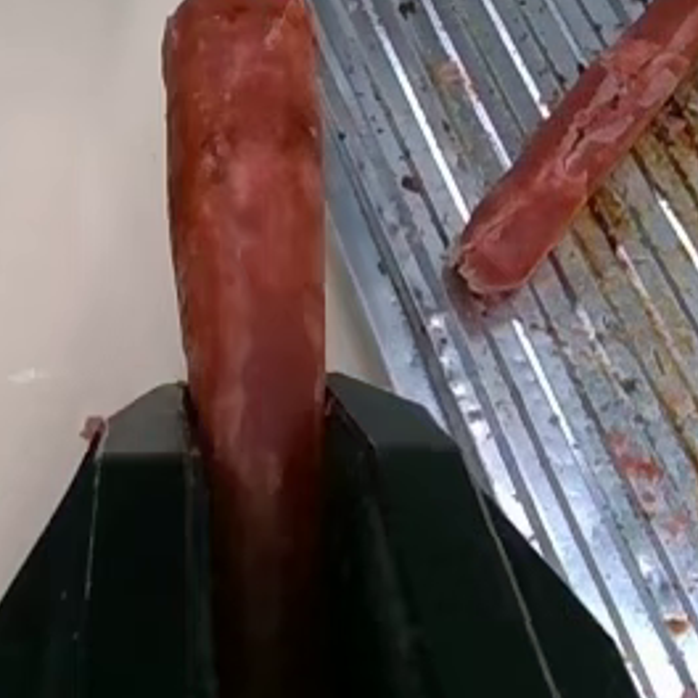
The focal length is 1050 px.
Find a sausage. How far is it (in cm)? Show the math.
Position in the image: (617, 99)
Endpoints: (571, 91), (633, 141)
Size in the image = sqrt((633 - 571)^2 + (141 - 91)^2) = 80 px
Actual size: about 1.5 cm
Distance from the camera = focal length * actual size / size in the image = 1050 * 1.5 / 80 = 19.7 cm
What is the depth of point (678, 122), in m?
0.211
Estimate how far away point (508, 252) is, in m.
0.193
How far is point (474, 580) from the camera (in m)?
0.065
